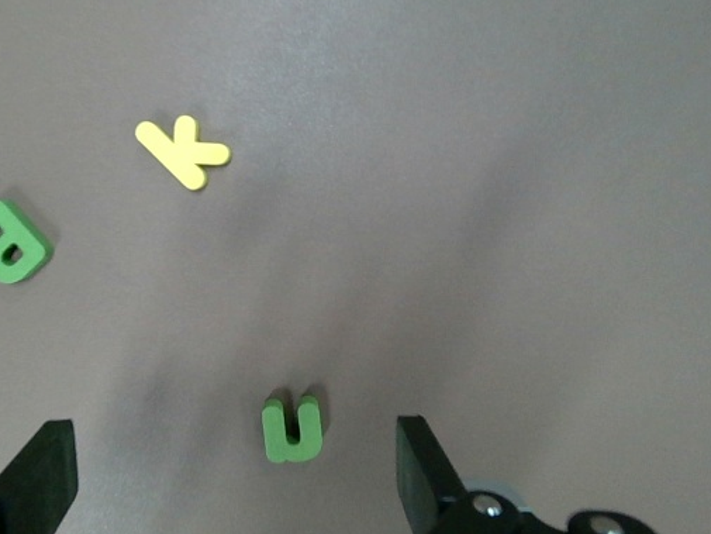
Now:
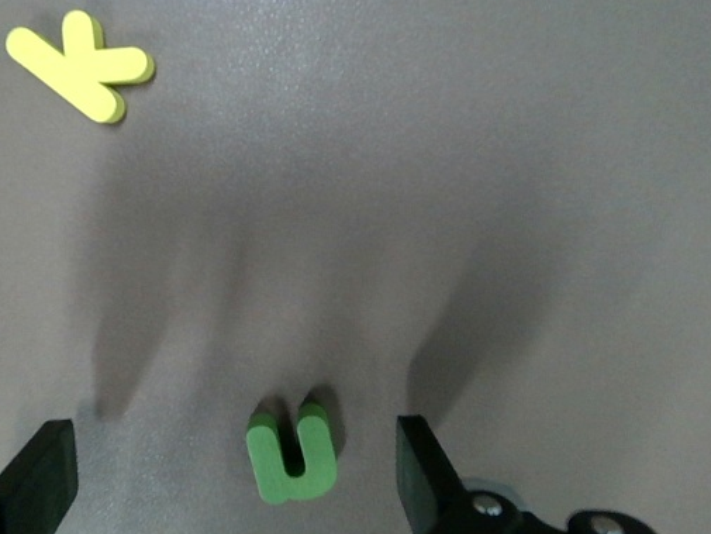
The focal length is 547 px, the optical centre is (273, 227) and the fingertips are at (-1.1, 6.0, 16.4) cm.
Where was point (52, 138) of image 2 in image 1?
[154, 194]
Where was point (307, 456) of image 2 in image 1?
[302, 430]
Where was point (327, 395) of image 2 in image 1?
[320, 390]
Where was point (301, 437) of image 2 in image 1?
[300, 417]
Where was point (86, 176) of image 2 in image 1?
[173, 222]
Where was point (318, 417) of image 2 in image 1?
[313, 404]
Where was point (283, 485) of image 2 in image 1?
[283, 449]
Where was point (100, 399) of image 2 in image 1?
[161, 378]
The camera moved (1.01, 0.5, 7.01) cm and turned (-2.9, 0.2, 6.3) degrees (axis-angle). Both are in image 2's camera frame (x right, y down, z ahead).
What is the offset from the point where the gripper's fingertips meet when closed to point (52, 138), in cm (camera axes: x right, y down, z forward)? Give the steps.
In image 1: (154, 194)
Lens distortion: small
Corrected for the turn = (154, 194) rotated by (2.9, -0.2, -6.3) degrees = (147, 180)
Disparity in x = 147 - 52 = 95 px
Pixels from centre = 147 - 273 = -126 px
Depth = (focal length · move right - pixels from centre · move ahead) / disparity = (547 · 1.01 - (-126) · 7.01) / 95 = (552.47 - (-883.26)) / 95 = 1435.73 / 95 = 15.1 cm
Right of the camera = (x - centre x) · depth / focal length = (52 - 273) · 15.1 / 547 = -6.1 cm
Down from the camera = (y - centre y) · depth / focal length = (138 - 227) · 15.1 / 547 = -2.5 cm
From the fingertips = (right, down, depth) - fingertips = (-6.1, -2.5, 15.1) - (-1.1, 6.0, 16.4) = (-5.0, -8.5, -1.3) cm
Between the fingers? no
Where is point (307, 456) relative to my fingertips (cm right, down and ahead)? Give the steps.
In image 1: (302, 430)
Lens distortion: small
Corrected for the turn = (302, 430) rotated by (2.9, -0.2, -6.3) degrees = (320, 395)
Disparity in y = 395 - 456 = -61 px
Pixels from centre = 395 - 227 = 168 px
Depth = (focal length · move down - pixels from centre · move ahead) / disparity = (547 · 0.5 - 168 · 7.01) / (-61) = (273.5 - 1177.68) / (-61) = -904.18 / (-61) = 14.8 cm
Right of the camera = (x - centre x) · depth / focal length = (307 - 273) · 14.8 / 547 = 0.9 cm
Down from the camera = (y - centre y) · depth / focal length = (456 - 227) · 14.8 / 547 = 6.2 cm
From the fingertips = (right, down, depth) - fingertips = (0.9, 6.2, 14.8) - (-1.1, 6.0, 16.4) = (2.0, 0.2, -1.6) cm
Between the fingers? maybe
